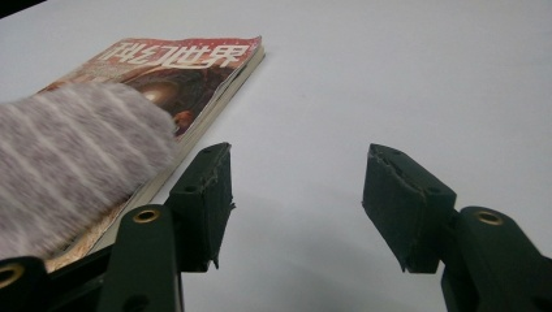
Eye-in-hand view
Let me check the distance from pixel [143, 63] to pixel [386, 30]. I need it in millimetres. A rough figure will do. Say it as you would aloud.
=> two hundred fifty-four millimetres
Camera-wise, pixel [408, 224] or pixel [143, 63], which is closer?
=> pixel [408, 224]
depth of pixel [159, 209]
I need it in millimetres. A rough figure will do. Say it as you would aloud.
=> seventy millimetres
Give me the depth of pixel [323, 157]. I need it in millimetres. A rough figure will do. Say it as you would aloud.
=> one hundred eighty-one millimetres
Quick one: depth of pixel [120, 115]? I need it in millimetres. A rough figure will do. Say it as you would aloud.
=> one hundred fifty-two millimetres
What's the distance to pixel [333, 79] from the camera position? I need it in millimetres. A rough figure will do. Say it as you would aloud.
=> two hundred forty-three millimetres
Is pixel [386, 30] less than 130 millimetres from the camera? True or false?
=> false
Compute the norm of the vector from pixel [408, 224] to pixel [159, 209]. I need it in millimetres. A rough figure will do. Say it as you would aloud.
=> sixty-six millimetres
